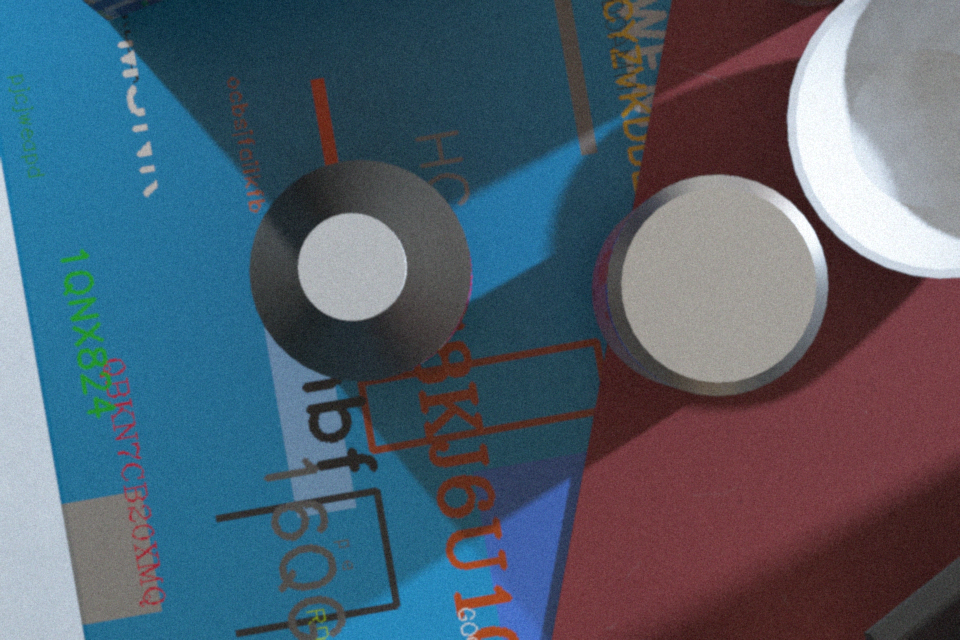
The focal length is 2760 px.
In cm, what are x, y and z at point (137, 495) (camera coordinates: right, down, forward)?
(-11.7, 6.0, 94.5)

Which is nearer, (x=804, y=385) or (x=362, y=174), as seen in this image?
(x=362, y=174)

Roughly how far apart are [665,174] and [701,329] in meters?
0.133

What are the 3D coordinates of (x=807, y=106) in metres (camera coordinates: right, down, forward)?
(0.109, -0.071, 0.921)

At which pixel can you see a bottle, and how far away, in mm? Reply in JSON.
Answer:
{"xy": [360, 271], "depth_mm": 771}

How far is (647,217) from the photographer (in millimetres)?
822

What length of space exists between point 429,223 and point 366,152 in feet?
0.462

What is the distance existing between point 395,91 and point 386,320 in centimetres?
16.9

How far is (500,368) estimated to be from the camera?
94.5 cm

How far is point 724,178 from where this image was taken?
0.824 m

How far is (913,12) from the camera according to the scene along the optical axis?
0.929m

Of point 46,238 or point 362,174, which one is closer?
point 362,174

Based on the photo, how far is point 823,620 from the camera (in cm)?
94.3

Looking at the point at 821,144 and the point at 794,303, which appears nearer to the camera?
the point at 794,303

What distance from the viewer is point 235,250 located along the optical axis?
0.946 metres

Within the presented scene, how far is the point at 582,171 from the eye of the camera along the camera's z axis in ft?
3.102

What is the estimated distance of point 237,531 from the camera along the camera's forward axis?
94.5cm
